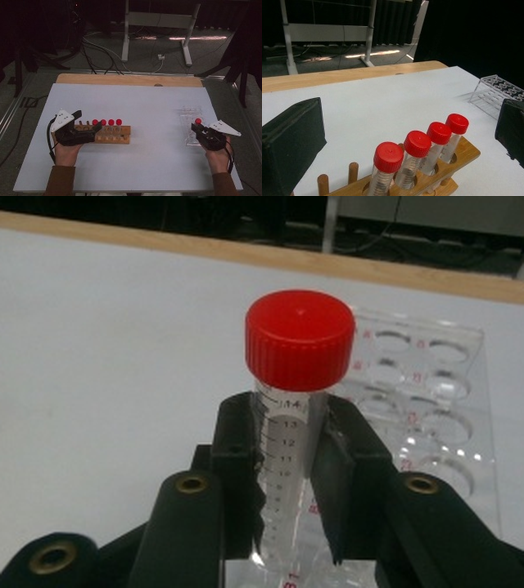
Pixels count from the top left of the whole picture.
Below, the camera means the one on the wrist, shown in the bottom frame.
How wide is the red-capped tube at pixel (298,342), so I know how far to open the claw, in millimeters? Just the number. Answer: 17
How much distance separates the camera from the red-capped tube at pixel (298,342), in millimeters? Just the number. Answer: 55
